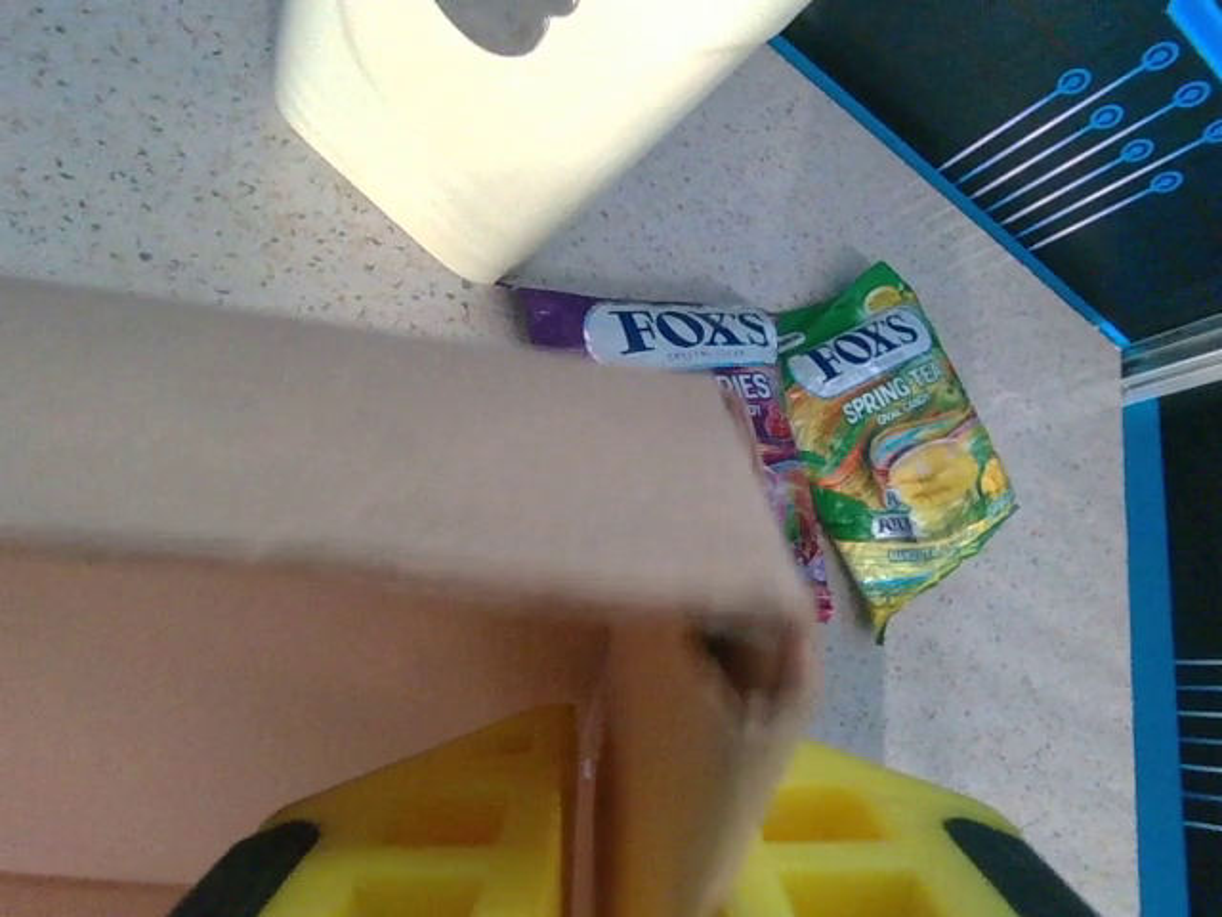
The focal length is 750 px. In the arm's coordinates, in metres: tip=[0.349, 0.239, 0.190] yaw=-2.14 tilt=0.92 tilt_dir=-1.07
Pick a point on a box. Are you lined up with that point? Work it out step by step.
Box: at (222, 459)
Spot straight below the gripper: (331, 724)
Offset right in the image: about -0.050 m
Offset up in the image: about 0.019 m
Image right, in the arm's axes = (cos(yaw), sin(yaw)) = (cos(-2.14), sin(-2.14)) = (-0.539, -0.842)
Image up, in the arm's axes = (-sin(yaw), cos(yaw)) = (0.842, -0.539)
Move = offset right * image right + offset up * image up = -0.050 * (-0.539, -0.842) + 0.019 * (0.842, -0.539) = (0.043, 0.032) m
Target = tip + move = (0.349, 0.239) + (0.043, 0.032) = (0.392, 0.271) m
Distance to move = sqrt(0.043^2 + 0.032^2) = 0.054 m
Lined up (within 0.02 m)? 0.054 >= 0.02, so no
